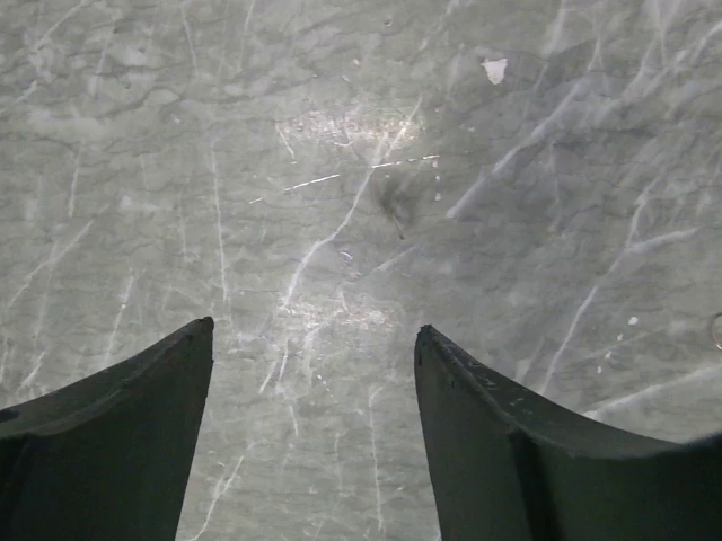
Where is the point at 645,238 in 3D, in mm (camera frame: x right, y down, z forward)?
(130, -15, 230)

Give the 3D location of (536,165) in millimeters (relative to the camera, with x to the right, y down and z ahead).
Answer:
(81, -49, 229)

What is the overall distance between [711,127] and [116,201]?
0.294m

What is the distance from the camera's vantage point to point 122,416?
83mm

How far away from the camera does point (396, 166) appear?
24.0cm

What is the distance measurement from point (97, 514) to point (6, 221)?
0.935 ft

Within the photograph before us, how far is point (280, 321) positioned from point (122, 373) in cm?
17.7

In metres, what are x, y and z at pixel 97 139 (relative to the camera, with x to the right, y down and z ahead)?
(-0.147, -0.073, 0.262)

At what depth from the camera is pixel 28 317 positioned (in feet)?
0.996

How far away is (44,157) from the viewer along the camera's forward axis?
271 mm

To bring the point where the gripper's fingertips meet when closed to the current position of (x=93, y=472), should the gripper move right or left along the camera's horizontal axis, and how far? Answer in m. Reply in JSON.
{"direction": "left", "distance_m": 0.027}

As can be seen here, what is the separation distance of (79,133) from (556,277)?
26.5 centimetres

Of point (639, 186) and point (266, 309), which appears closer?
point (639, 186)

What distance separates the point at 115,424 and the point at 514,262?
0.663ft

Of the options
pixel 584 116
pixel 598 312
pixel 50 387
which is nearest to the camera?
pixel 584 116

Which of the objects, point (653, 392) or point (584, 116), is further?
point (653, 392)

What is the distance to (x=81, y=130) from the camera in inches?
10.32

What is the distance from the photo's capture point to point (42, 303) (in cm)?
29.9

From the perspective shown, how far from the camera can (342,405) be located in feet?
0.921

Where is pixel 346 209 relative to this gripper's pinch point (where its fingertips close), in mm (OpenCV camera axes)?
(7, -50, 101)

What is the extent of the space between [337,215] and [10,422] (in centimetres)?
19.2

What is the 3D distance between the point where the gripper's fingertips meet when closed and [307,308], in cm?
12.0

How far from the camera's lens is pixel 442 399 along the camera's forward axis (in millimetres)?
111

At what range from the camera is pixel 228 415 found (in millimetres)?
297

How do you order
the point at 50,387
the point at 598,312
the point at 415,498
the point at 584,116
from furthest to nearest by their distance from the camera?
1. the point at 50,387
2. the point at 415,498
3. the point at 598,312
4. the point at 584,116

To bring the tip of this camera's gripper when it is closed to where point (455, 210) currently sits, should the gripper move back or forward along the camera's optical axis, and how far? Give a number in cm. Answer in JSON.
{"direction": "forward", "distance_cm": 9.2}

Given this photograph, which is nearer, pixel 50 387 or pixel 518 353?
pixel 518 353
